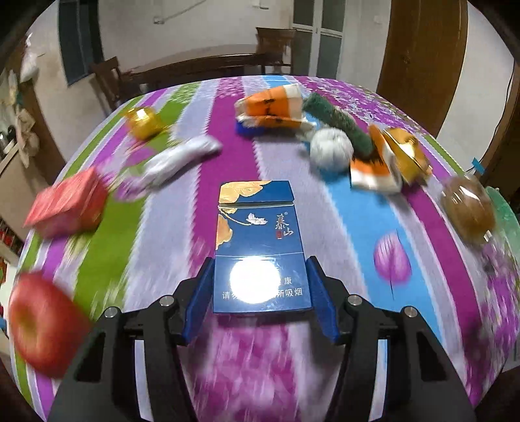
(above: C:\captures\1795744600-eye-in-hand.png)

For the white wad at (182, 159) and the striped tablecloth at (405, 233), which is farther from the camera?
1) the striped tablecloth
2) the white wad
2
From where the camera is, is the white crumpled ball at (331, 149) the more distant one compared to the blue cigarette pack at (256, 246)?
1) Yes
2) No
1
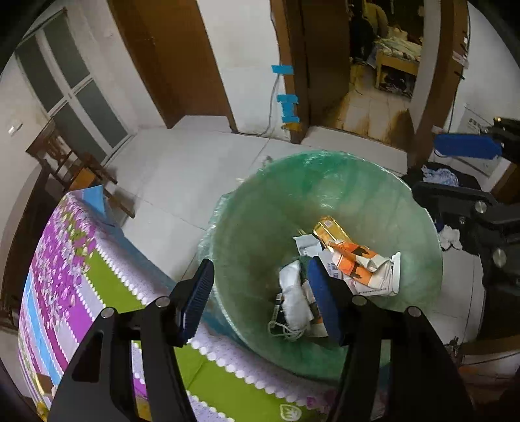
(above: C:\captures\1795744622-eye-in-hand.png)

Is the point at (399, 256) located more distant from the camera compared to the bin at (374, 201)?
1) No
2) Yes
1
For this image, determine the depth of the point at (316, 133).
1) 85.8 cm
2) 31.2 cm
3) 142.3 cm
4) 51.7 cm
3
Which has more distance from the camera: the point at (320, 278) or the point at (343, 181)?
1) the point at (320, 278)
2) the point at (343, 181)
2
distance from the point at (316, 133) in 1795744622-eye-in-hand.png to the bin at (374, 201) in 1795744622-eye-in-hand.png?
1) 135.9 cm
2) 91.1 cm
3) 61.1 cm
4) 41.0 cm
1
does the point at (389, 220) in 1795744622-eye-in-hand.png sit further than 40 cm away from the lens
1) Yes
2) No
2
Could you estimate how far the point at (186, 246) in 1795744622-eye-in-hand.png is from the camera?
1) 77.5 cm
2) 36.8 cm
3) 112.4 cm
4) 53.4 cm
3
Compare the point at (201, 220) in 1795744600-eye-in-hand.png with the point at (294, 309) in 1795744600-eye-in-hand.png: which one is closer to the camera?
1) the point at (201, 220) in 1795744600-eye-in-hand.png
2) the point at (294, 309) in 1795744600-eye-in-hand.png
2
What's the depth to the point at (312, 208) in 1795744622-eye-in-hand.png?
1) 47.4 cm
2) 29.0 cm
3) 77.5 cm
2
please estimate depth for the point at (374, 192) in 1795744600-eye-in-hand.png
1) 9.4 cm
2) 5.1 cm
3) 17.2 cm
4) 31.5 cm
3
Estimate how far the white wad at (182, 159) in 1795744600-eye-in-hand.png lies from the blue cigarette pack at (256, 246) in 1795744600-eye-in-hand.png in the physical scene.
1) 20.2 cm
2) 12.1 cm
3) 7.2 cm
2
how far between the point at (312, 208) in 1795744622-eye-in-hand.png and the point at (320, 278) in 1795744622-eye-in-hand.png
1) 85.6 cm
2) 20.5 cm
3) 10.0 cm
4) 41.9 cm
2
